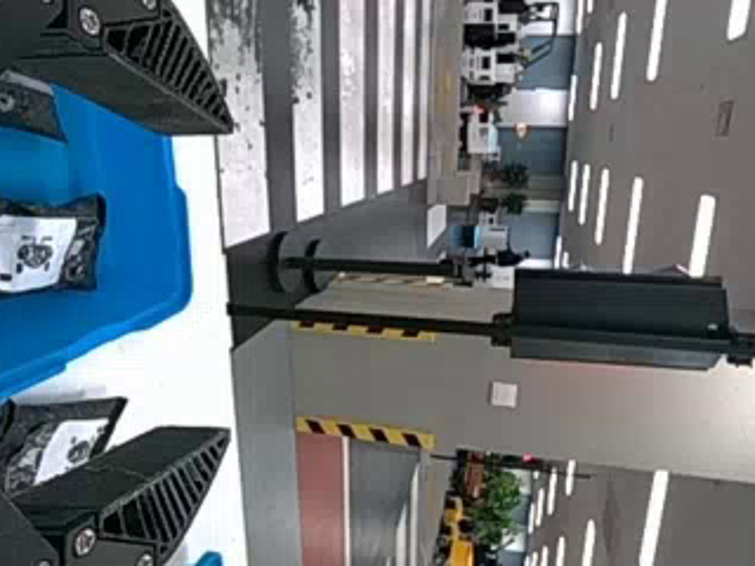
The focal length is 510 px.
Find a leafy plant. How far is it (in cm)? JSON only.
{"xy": [496, 527], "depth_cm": 1118.2}
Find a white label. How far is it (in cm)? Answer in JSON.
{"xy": [29, 241], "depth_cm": 37.5}
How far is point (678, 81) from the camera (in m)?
5.225
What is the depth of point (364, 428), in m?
2.840
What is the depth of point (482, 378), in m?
2.648
